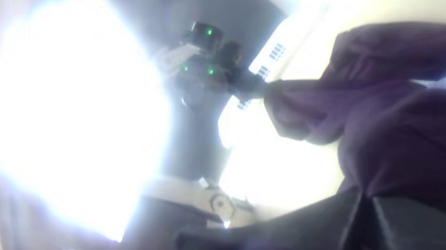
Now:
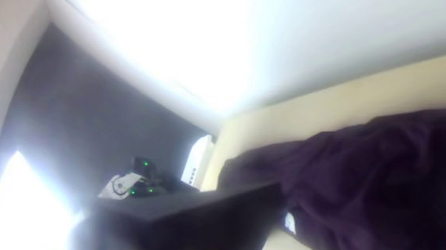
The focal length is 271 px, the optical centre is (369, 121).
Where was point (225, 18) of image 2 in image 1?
out of view
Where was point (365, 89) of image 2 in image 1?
out of view
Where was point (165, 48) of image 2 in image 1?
out of view
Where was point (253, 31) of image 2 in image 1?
out of view
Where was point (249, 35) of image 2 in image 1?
out of view
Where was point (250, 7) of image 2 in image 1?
out of view
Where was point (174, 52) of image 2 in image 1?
out of view
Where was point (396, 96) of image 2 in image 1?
out of view
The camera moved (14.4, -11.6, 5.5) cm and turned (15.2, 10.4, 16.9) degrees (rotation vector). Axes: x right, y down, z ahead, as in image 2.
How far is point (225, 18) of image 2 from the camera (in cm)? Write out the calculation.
In image 1: out of view, so can't triangulate
Depth ≈ 54.8 cm
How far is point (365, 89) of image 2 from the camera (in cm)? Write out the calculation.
In image 1: out of view, so can't triangulate
Depth ≈ 44.5 cm
